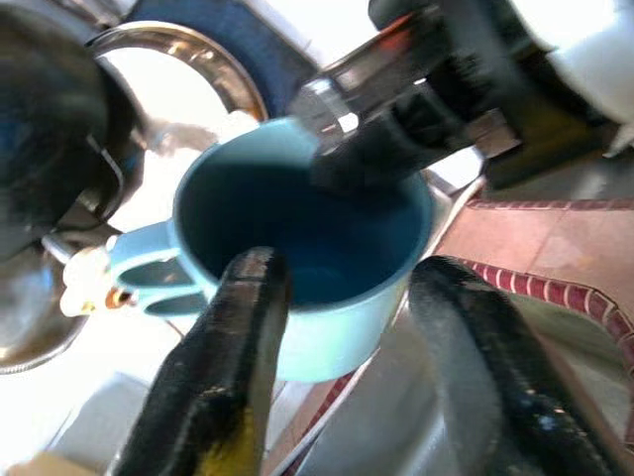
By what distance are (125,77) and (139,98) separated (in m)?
0.028

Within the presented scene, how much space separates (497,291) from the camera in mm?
79

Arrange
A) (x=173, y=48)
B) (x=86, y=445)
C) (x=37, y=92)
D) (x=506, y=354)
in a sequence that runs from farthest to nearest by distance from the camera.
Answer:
1. (x=86, y=445)
2. (x=173, y=48)
3. (x=37, y=92)
4. (x=506, y=354)

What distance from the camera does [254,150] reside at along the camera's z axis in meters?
0.159

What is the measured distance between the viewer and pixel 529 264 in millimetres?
334

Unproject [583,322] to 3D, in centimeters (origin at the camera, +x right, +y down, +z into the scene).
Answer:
(18.7, 6.2, 28.1)

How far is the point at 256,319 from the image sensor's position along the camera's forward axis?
0.221ft

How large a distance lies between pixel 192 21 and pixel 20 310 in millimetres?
402

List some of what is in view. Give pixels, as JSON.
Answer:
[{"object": "mug", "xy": [307, 248]}]

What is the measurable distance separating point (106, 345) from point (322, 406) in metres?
0.322

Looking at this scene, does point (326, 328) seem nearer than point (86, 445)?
Yes

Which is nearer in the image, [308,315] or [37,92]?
[308,315]

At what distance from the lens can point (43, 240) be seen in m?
0.396

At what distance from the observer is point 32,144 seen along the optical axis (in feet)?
1.189

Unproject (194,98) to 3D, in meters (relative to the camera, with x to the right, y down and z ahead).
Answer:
(-0.157, -0.169, 0.482)

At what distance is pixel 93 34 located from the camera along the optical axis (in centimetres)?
49.8

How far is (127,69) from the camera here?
1.544 ft

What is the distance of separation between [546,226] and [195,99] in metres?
0.410
